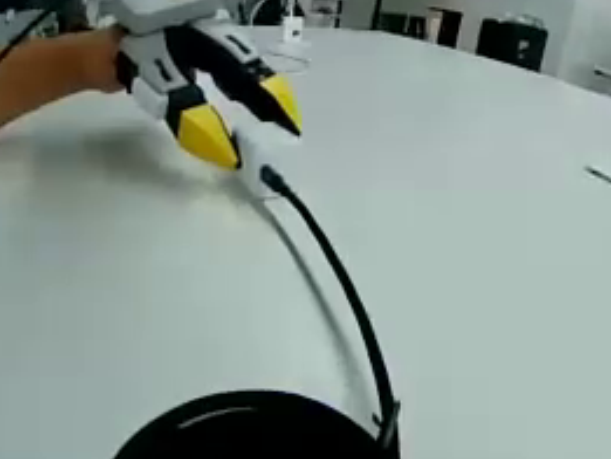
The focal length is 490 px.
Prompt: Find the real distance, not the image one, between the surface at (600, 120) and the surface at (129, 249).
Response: About 28.2 inches.

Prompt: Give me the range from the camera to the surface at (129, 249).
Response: Somewhere near 9.8 inches.

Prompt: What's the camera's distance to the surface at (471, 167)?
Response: That's 15.2 inches.

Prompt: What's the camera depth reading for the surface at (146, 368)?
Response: Roughly 6.8 inches from the viewpoint.

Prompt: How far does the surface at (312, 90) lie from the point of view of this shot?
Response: The depth is 25.0 inches.

